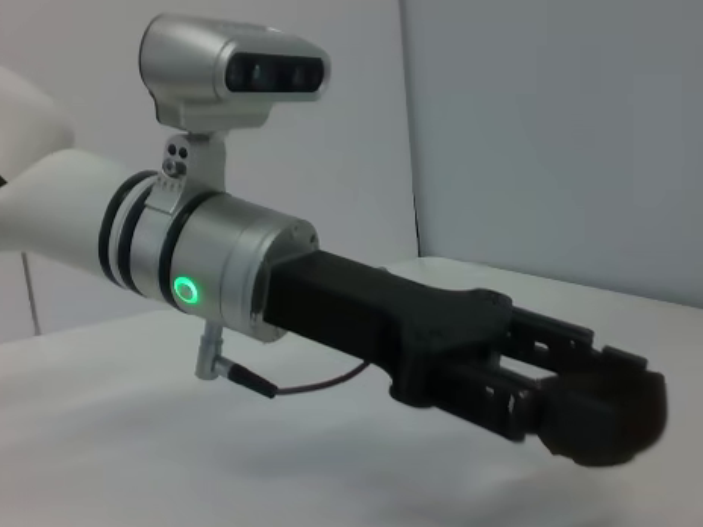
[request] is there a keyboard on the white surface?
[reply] no, there's no keyboard in view.
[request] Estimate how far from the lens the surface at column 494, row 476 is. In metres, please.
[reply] 0.44 metres
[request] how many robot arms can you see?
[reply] there is one robot arm.
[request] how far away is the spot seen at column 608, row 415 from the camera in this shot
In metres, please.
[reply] 0.32 metres
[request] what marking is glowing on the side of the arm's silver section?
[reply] a green ring
